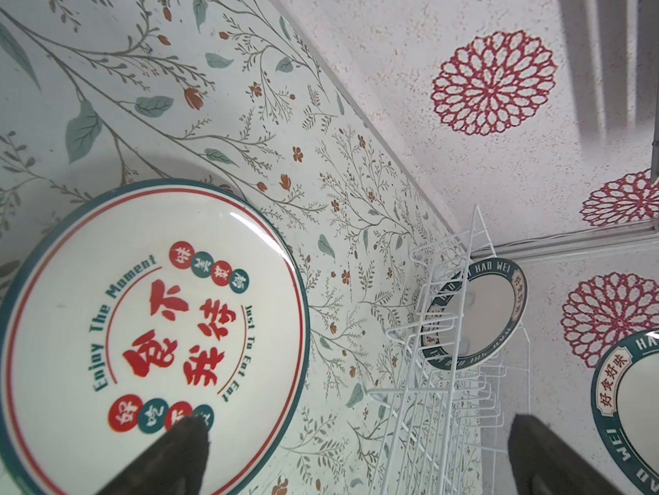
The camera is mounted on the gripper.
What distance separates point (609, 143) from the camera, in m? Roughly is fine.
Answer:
It's about 0.51 meters away.
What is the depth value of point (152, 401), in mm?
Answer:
The camera is 225 millimeters from point (152, 401).
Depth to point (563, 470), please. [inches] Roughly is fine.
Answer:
Point (563, 470) sits about 3 inches away.
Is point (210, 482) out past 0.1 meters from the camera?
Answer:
yep
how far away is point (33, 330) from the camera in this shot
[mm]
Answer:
Around 186 millimeters.
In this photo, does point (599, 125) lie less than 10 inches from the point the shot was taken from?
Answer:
nope
